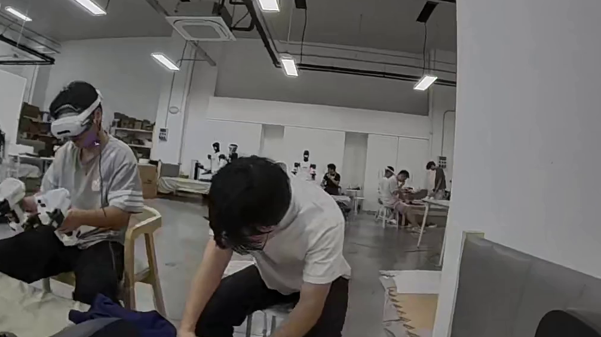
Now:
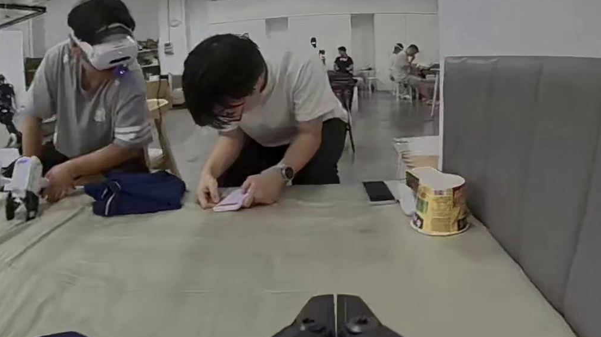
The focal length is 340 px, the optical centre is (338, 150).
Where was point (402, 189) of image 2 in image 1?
out of view
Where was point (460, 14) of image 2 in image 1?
[479, 182]
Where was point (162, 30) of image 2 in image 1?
[160, 114]
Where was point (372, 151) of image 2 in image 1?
[357, 284]
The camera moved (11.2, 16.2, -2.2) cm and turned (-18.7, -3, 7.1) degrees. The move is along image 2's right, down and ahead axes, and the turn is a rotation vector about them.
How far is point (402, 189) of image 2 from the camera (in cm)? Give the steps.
Same point in image 1: out of view, so can't triangulate
Depth by eye ~ 88.0 cm
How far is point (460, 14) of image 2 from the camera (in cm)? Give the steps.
Same point in image 1: (479, 182)
Lens distortion: too large to triangulate
Depth by eye ~ 107.7 cm
